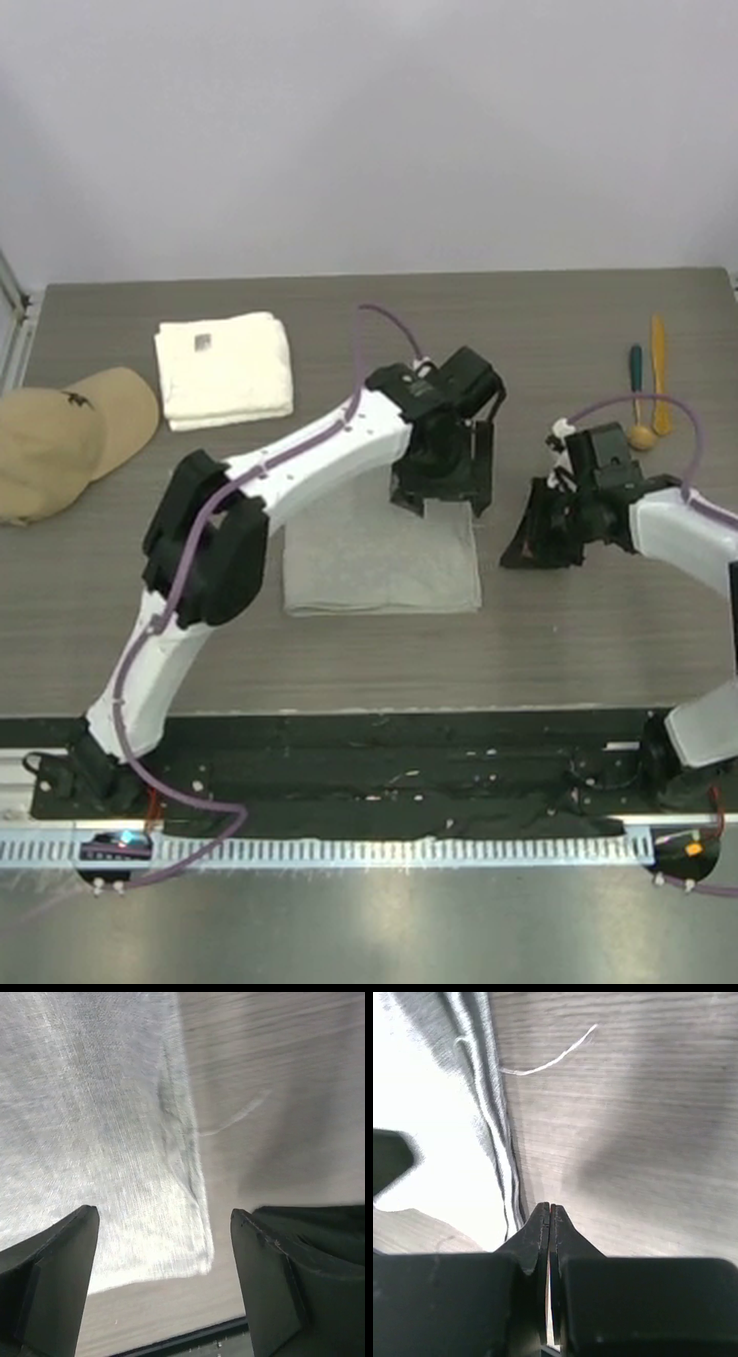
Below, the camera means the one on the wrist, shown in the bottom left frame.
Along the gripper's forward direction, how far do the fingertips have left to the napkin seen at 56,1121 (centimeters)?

5.1

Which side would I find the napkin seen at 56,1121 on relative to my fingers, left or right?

left

